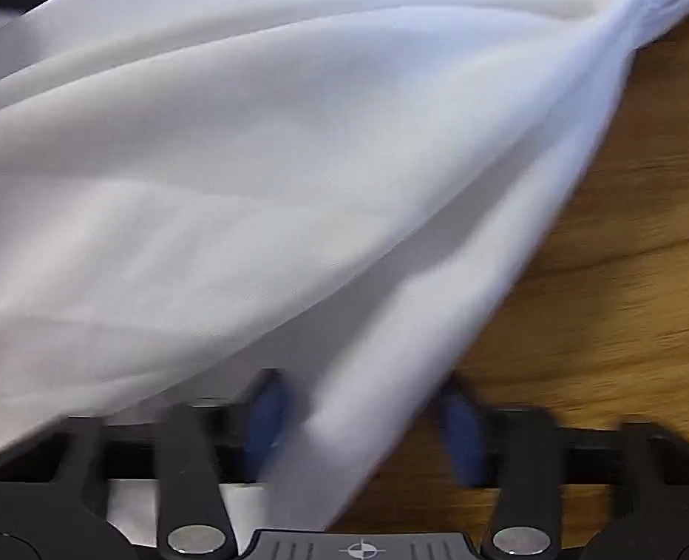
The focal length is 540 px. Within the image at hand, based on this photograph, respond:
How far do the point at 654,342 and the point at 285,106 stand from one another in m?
0.147

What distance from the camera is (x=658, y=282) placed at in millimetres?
178

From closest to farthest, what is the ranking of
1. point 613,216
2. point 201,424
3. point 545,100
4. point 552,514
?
point 552,514 < point 201,424 < point 545,100 < point 613,216

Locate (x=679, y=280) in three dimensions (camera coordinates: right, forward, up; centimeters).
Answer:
(12.2, 17.6, -0.2)

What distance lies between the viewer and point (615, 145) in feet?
0.637

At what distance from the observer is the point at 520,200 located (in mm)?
132

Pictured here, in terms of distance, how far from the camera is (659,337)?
0.174 metres

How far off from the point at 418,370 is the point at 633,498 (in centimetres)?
7.3

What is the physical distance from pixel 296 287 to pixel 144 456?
0.061 metres

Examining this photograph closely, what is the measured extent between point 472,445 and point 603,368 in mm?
106

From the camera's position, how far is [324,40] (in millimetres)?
135

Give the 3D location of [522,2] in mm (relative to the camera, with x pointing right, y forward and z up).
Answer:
(50, 137, 78)

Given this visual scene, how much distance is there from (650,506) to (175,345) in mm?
116

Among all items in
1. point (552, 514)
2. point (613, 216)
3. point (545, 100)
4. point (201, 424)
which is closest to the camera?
point (552, 514)

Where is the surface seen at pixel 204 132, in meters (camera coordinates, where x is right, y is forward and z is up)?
(-0.040, 0.150, 0.041)

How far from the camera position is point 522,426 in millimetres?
95

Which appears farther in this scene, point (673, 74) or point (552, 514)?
point (673, 74)

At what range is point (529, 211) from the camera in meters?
0.133

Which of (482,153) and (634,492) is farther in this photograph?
(482,153)

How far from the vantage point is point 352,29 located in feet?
0.439

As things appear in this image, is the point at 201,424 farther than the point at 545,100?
No

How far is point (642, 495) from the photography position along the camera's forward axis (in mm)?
64

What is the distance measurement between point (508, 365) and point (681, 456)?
0.113 m
